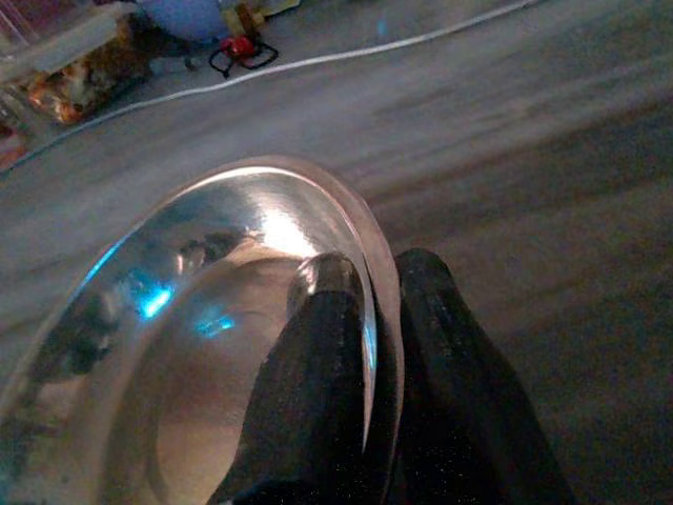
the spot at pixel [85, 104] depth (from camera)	0.411 meters.
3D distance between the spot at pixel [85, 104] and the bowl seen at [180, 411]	0.380 meters.
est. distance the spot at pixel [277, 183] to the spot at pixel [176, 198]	0.048 meters.
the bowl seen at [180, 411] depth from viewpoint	0.143 meters.
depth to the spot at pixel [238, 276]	0.162 meters.
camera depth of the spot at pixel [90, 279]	0.176 meters.
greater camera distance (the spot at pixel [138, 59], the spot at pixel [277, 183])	The spot at pixel [138, 59].
